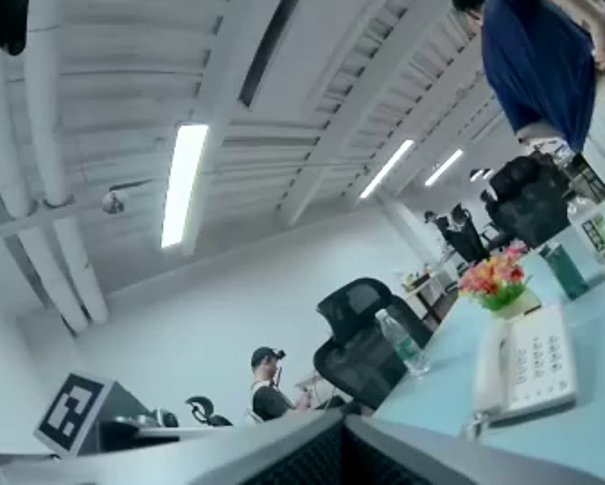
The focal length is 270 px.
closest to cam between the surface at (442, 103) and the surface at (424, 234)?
From the camera's viewpoint, the closer of the surface at (442, 103) and the surface at (424, 234) is the surface at (442, 103).

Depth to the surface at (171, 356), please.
In camera coordinates, the surface at (171, 356) has a depth of 2.59 m.

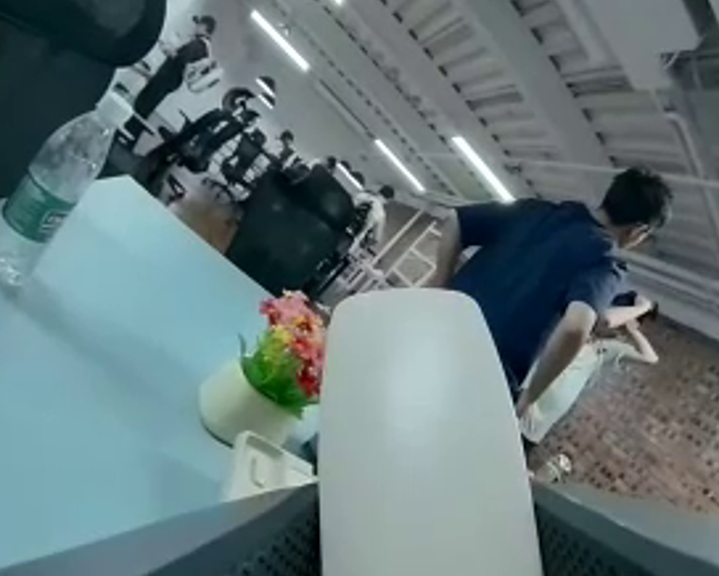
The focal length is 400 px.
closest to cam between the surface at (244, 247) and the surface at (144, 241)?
From the camera's viewpoint, the closer of the surface at (244, 247) and the surface at (144, 241) is the surface at (144, 241).

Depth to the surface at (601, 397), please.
In camera coordinates, the surface at (601, 397) has a depth of 2.89 m.

